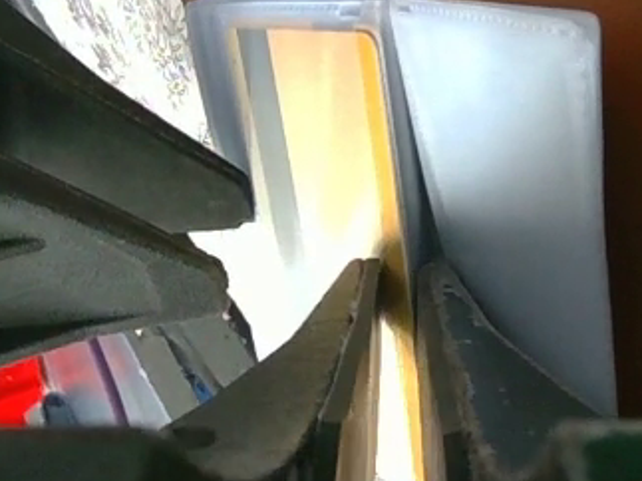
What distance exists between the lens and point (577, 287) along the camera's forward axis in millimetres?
106

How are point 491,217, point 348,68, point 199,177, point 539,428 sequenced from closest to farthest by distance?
1. point 539,428
2. point 491,217
3. point 348,68
4. point 199,177

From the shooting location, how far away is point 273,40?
0.161m

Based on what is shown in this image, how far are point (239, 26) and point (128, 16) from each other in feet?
0.382

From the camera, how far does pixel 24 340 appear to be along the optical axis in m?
0.176

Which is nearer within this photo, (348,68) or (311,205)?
(348,68)

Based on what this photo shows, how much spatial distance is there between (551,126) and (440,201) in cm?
3.5

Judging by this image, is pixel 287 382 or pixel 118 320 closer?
pixel 287 382

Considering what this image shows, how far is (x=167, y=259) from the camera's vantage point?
164mm

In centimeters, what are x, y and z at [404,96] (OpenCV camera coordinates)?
(1.3, -2.2, 13.1)

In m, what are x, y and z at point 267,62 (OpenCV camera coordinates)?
(-0.010, -0.034, 0.166)

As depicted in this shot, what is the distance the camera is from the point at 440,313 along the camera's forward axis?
0.378 feet

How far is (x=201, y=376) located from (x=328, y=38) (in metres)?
0.213

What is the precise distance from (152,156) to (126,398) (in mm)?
330

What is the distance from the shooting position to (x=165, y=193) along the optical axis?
0.630 feet

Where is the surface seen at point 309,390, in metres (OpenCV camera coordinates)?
(-0.001, 0.015, 0.089)

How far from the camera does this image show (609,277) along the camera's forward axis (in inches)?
4.02

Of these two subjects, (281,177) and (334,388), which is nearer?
(334,388)

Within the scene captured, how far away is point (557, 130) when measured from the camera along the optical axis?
99 mm

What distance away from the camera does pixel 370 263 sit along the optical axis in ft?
0.464

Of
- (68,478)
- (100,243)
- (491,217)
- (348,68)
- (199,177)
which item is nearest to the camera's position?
(68,478)

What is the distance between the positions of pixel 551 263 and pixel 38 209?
9.3 cm
